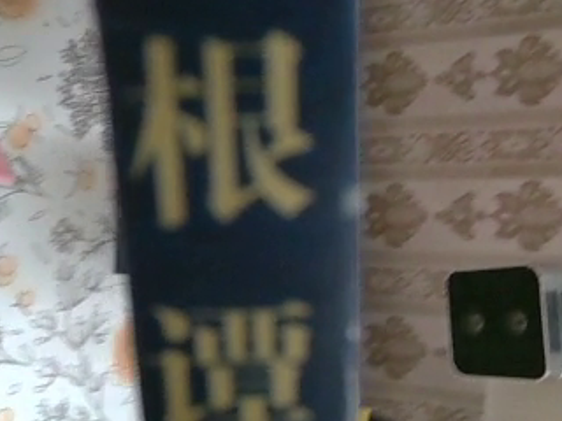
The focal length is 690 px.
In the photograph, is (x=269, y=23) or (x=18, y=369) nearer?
(x=269, y=23)

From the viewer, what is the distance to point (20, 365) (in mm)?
312

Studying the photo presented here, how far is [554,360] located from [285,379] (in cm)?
21.4

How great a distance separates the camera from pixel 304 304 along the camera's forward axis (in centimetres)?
4.4

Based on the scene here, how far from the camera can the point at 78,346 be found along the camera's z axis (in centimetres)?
34.7

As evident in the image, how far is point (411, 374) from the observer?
0.71 m

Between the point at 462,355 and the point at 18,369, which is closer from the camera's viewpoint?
the point at 462,355

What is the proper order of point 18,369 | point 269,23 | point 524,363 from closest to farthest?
1. point 269,23
2. point 524,363
3. point 18,369

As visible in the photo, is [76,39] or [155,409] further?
[76,39]

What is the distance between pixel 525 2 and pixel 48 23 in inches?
19.72

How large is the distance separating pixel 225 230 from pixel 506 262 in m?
0.67

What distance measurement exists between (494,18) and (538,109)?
102 millimetres

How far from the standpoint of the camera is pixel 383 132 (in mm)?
732

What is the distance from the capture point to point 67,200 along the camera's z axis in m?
0.34

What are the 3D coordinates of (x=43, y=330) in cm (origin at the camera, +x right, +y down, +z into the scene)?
(-11.5, 5.8, 32.5)

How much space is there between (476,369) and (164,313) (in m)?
0.23

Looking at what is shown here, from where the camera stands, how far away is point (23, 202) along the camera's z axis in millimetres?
315

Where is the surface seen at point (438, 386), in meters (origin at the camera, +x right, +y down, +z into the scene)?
(0.160, 0.180, 0.703)

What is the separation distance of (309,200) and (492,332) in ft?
0.74

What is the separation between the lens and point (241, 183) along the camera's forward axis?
0.04m

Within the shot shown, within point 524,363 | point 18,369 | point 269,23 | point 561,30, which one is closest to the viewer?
point 269,23

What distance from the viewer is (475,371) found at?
0.836 feet

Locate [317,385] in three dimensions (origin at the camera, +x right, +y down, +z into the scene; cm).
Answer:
(0.2, 1.2, 4.6)
